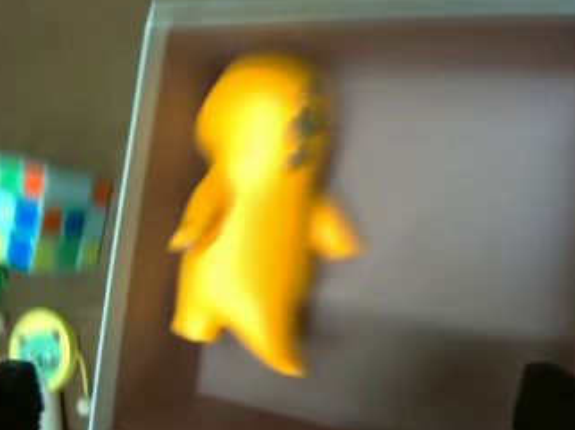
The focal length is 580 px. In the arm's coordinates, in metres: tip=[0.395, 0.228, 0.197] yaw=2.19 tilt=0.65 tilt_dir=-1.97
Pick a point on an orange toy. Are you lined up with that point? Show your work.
Orange toy: at (263, 220)
Spot straight below the gripper: (422, 298)
Gap right in the image ≈ -0.064 m
Gap up in the image ≈ 0.037 m
Image right, in the arm's axes = (cos(yaw), sin(yaw)) = (cos(2.19), sin(2.19)) = (-0.580, 0.814)
Image up, in the arm's axes = (-sin(yaw), cos(yaw)) = (-0.814, -0.580)
Move = gap right * image right + gap up * image up = -0.064 * (-0.580, 0.814) + 0.037 * (-0.814, -0.580) = (0.007, -0.074) m
Target = tip + move = (0.395, 0.228) + (0.007, -0.074) = (0.402, 0.154) m
Distance to move = sqrt(0.007^2 + (-0.074)^2) = 0.074 m
Lined up (within 0.02 m)? 0.074 >= 0.02, so no
